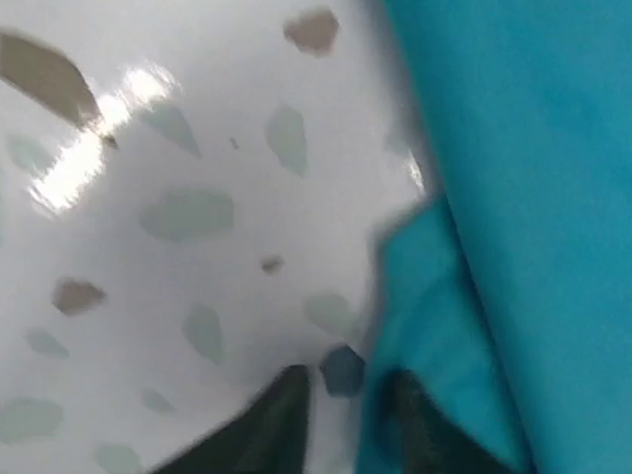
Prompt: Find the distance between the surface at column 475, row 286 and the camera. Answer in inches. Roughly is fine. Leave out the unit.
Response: 6

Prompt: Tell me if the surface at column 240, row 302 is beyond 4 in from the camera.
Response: Yes.

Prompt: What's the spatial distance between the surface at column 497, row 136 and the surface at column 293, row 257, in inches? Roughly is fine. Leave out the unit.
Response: 2

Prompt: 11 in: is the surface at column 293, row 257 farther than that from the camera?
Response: No.

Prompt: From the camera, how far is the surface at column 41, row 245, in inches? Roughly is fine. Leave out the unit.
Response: 5

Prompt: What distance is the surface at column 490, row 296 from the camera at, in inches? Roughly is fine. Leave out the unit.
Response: 6

